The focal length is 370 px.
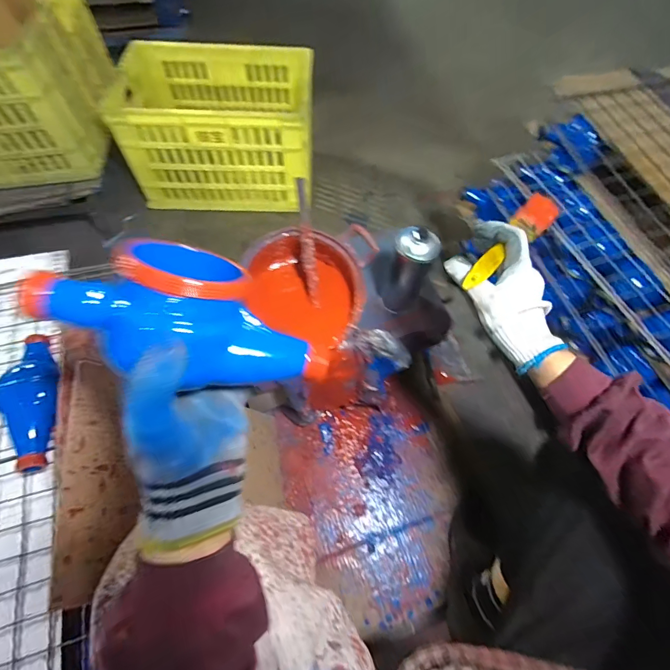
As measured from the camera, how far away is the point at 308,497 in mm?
765

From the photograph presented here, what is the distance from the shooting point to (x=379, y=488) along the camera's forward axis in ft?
2.57

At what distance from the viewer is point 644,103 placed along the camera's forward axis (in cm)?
66.2

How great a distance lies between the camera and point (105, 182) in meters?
1.18

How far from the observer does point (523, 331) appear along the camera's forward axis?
391 mm

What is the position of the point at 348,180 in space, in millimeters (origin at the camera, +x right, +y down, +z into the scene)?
(46, -540, 1305)

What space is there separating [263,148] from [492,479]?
0.99 m

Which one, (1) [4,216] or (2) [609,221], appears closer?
(2) [609,221]

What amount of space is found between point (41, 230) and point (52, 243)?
0.04 meters

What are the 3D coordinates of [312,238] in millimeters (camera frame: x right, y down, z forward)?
(-36, -156, 606)

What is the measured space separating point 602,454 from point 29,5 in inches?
52.27

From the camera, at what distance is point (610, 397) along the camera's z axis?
337 millimetres

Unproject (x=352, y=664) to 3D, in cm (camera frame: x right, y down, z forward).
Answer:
(1.7, 32.9, 37.4)

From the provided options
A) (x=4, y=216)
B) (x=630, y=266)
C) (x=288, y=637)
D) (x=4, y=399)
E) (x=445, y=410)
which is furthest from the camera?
(x=4, y=216)

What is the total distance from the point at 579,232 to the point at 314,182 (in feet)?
2.87

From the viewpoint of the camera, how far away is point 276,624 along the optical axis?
1.125 feet

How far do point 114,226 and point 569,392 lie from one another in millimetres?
1227

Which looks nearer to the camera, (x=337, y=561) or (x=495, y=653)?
(x=495, y=653)

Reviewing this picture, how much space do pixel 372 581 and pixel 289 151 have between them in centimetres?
104.8

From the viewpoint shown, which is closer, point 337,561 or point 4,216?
point 337,561

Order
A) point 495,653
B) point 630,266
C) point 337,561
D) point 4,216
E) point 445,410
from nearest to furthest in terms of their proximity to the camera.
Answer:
point 495,653 → point 630,266 → point 337,561 → point 445,410 → point 4,216

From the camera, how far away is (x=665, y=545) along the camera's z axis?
0.30 meters

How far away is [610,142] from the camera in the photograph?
23.70 inches
